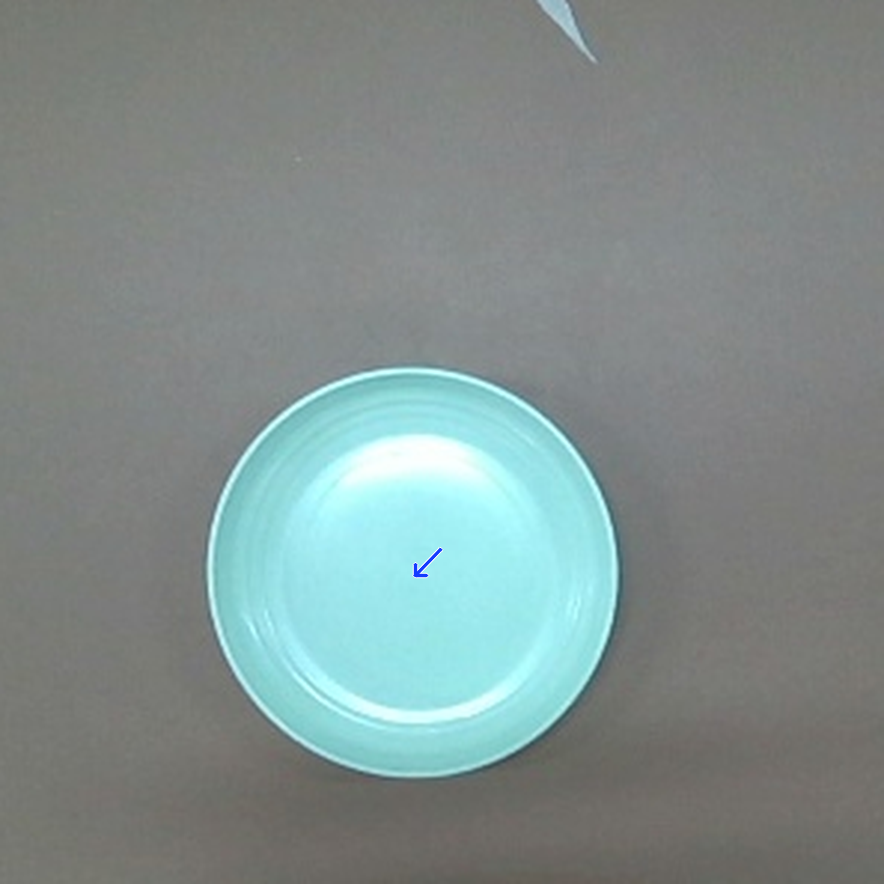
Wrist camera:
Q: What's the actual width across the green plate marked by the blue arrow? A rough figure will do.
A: 20 centimetres
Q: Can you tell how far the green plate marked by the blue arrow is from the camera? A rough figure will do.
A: 57 centimetres
